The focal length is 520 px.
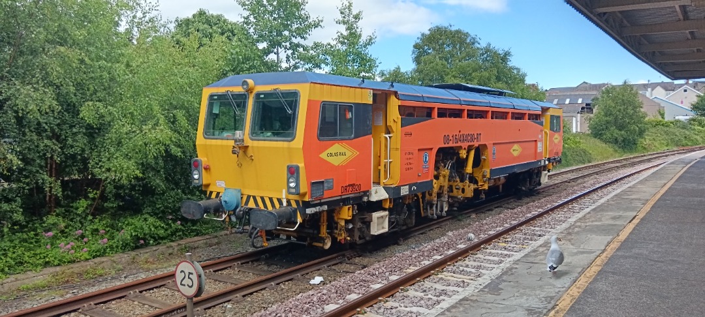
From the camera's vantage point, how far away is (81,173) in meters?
9.99

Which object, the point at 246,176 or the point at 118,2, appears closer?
the point at 246,176

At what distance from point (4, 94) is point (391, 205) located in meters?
6.70

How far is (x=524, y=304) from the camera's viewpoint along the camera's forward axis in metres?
6.28

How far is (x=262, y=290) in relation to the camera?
7.63 m

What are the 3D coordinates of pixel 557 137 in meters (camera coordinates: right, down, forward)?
(7.50, -0.77, 18.91)

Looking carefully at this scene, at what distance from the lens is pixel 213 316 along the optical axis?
6680mm

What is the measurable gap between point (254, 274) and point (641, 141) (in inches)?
1750

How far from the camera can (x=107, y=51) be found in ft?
32.3

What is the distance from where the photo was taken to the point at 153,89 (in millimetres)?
9922

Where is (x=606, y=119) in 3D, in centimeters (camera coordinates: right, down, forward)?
(2060, -315, 4206)

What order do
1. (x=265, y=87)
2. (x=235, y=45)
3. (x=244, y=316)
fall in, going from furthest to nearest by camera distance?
1. (x=235, y=45)
2. (x=265, y=87)
3. (x=244, y=316)

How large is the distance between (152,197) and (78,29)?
3.58 metres

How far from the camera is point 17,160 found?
7859 mm

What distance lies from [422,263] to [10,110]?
7.14 meters

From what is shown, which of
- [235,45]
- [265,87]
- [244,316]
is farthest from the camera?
[235,45]

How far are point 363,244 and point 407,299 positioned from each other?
3.33 m

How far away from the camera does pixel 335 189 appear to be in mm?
8406

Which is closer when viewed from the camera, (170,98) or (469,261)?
(469,261)

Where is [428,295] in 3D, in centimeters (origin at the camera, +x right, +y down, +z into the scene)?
(103, 186, 704)

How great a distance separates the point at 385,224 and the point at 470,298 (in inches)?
132

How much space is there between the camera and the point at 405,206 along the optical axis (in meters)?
10.8

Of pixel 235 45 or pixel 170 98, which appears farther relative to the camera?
pixel 235 45
